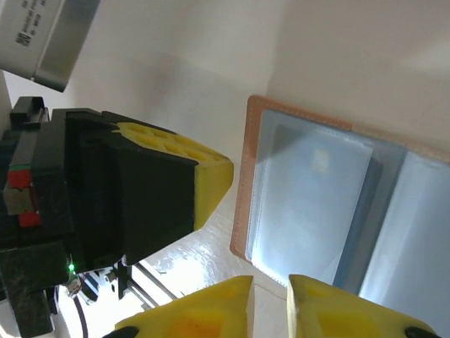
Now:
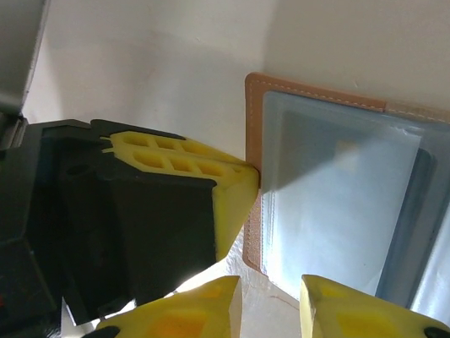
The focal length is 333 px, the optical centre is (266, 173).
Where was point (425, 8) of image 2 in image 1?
[380, 62]
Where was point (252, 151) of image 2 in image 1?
[248, 155]
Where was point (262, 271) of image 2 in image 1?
[246, 259]
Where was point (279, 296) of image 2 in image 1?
[258, 283]
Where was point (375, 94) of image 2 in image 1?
[344, 118]
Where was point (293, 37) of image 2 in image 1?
[288, 71]
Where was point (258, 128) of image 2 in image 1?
[255, 138]
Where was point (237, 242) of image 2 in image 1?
[226, 235]
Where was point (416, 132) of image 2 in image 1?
[369, 145]
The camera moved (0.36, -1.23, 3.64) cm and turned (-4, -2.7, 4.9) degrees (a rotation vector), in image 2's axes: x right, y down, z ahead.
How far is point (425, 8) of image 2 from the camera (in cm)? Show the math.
Same point in image 1: (380, 62)
Lens distortion: small
With the camera's turn undone = (380, 62) rotated by (4, 2.7, -4.9) degrees = (390, 23)
Shift in x = 390 - 425 = -35 px
Pixels from centre = 390 - 266 = 124 px
Depth = (focal length * move right - pixels from centre * move ahead) / shift = (333 * 0.36 - 124 * 3.64) / (-35) = (119.88 - 451.36) / (-35) = -331.48 / (-35) = 9.5 cm
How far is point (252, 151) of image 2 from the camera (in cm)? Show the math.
Same point in image 1: (248, 155)
Lens distortion: small
With the camera's turn undone = (248, 155) rotated by (4, 2.7, -4.9) degrees = (261, 133)
Shift in y = 133 - 151 = -18 px
Pixels from centre = 133 - 173 = -40 px
Depth = (focal length * move down - pixels from centre * move ahead) / shift = (333 * (-1.23) - (-40) * 3.64) / (-18) = (-409.59 - (-145.6)) / (-18) = -263.99 / (-18) = 14.7 cm
